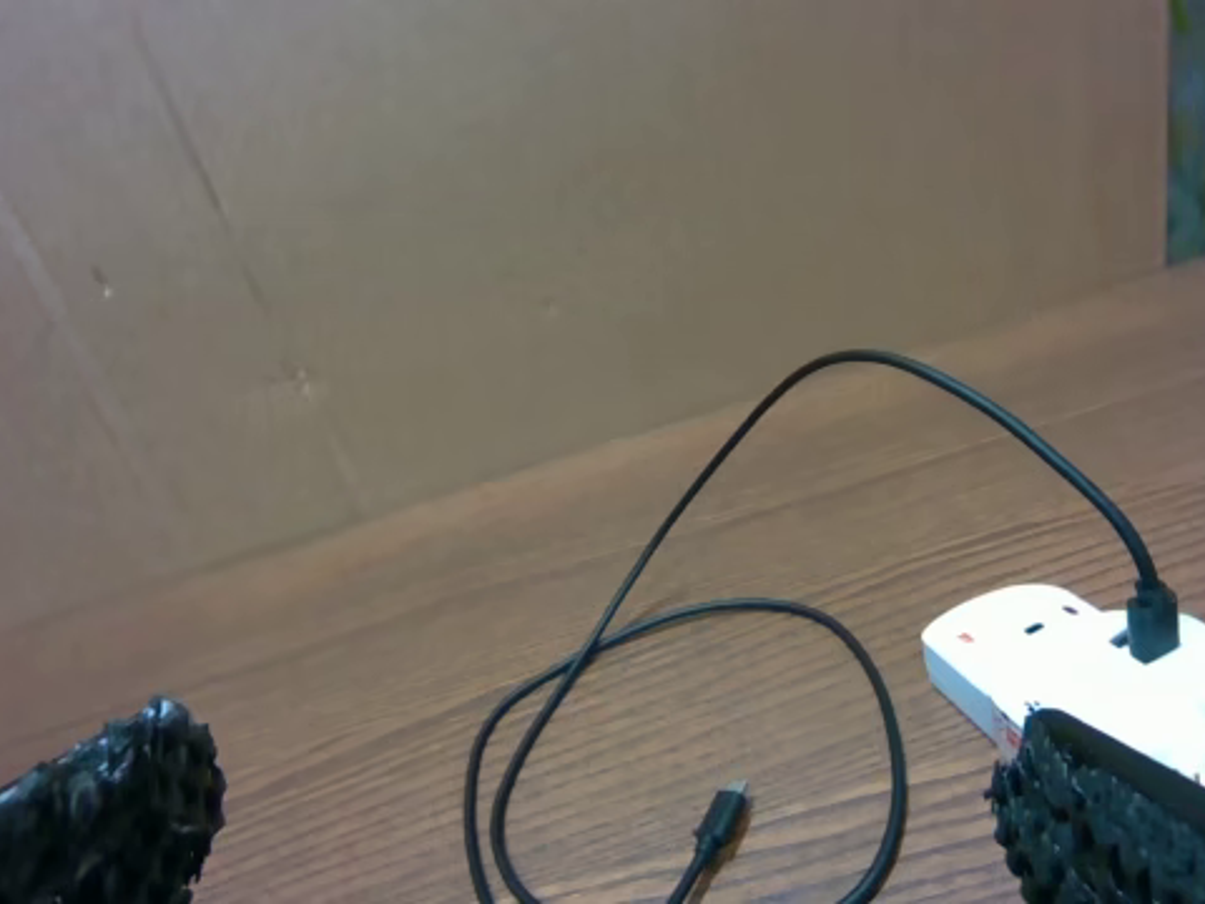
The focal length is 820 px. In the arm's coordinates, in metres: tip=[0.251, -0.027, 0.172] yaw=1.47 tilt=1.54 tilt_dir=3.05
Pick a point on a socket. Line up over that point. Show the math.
Socket: at (1083, 649)
Spot straight below the gripper: below the image
Gap right in the image ≈ 0.113 m
Gap up in the image ≈ 0.135 m
Image right, in the arm's axes = (cos(yaw), sin(yaw)) = (cos(1.47), sin(1.47)) = (0.101, 0.995)
Image up, in the arm's axes = (-sin(yaw), cos(yaw)) = (-0.995, 0.101)
Move = gap right · image right + gap up · image up = 0.113 · (0.101, 0.995) + 0.135 · (-0.995, 0.101) = (-0.123, 0.126) m
New position = tip + move = (0.251, -0.027) + (-0.123, 0.126) = (0.128, 0.099) m
Length of the move = √((-0.123)² + 0.126²) = 0.176 m
Already lined up (within 0.02 m)? 0.176 ≥ 0.02, so no
